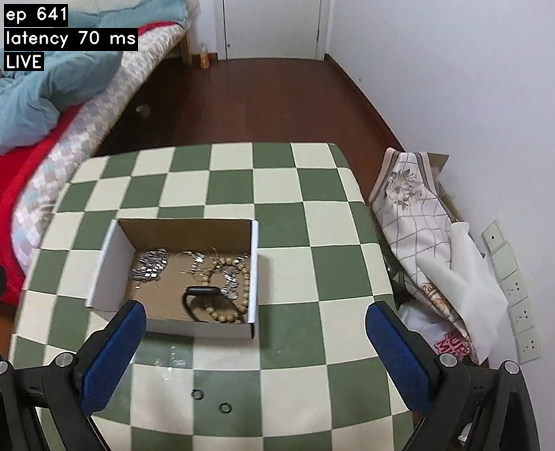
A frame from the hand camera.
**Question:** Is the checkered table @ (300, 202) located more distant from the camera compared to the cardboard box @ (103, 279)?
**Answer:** Yes

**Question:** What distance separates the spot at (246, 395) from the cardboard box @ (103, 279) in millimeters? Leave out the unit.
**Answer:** 209

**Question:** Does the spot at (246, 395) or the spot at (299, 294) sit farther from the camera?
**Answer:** spot at (299, 294)

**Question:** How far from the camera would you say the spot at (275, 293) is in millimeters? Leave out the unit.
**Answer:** 324

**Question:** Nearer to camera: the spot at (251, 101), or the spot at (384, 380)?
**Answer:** spot at (384, 380)

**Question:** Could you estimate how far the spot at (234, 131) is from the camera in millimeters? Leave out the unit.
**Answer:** 1285

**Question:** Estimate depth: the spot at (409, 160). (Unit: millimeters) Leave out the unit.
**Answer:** 722

